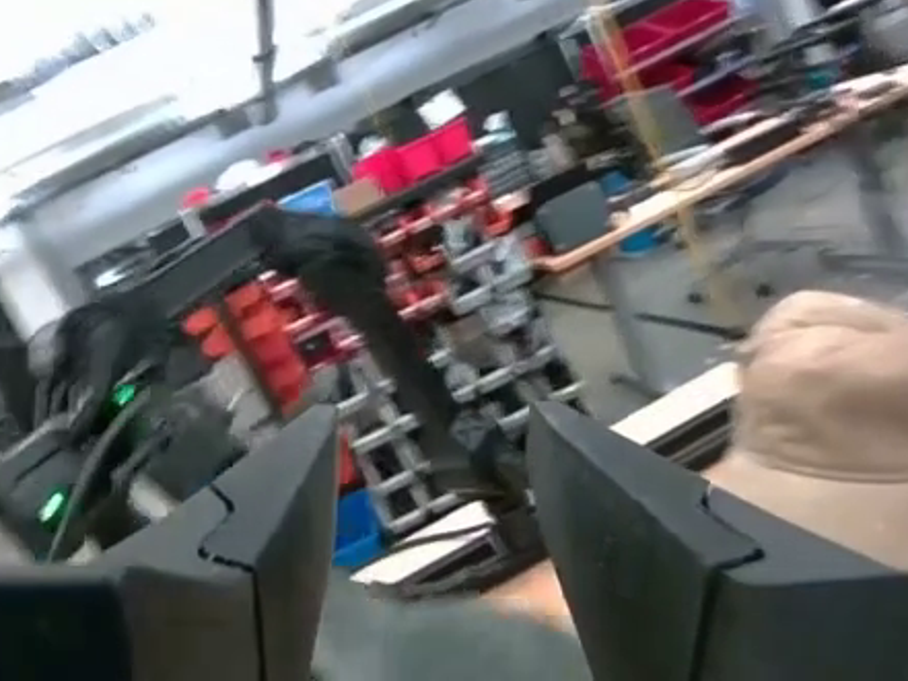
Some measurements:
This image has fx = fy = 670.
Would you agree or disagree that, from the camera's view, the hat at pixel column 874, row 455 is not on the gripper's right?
Disagree.
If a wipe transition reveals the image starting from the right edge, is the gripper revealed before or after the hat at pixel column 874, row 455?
After.
